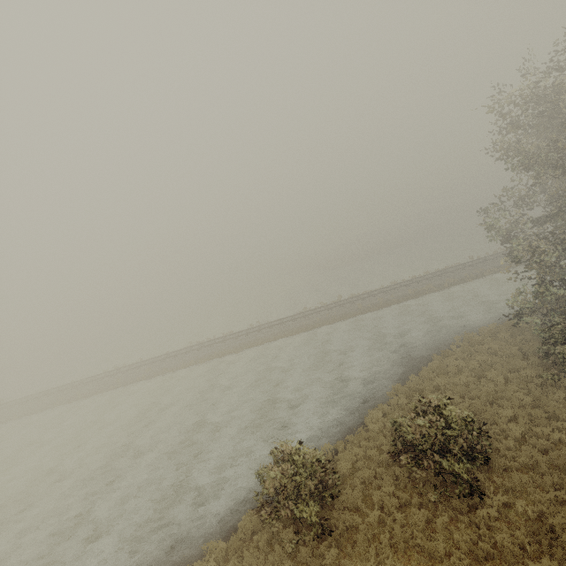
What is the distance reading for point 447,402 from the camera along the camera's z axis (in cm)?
999

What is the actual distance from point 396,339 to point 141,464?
65.2 ft

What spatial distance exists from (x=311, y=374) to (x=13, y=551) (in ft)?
59.3

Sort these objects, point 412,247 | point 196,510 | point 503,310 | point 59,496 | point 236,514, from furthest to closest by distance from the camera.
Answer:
point 412,247 → point 503,310 → point 59,496 → point 196,510 → point 236,514

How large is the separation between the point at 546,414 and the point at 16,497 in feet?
95.2

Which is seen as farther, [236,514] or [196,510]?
[196,510]

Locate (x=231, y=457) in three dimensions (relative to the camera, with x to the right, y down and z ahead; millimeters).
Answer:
(-2819, 9518, 15422)

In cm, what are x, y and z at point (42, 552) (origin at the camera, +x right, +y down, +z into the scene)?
(-1106, 1236, 1299)

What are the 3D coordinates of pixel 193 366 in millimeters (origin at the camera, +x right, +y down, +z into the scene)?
(-9530, 8873, 30047)

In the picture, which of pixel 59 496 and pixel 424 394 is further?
pixel 59 496

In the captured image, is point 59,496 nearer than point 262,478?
No

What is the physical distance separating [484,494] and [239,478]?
33.5ft

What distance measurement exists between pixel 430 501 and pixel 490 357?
9993 mm

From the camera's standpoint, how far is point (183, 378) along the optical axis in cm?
2834

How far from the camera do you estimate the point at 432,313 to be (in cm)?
2627

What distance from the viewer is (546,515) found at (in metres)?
8.62

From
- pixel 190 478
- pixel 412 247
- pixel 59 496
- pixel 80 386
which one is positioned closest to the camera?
pixel 190 478

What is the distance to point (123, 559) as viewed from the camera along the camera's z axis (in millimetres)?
11445

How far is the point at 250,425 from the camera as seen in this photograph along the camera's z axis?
17672mm

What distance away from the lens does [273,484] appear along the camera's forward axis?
9.41 metres
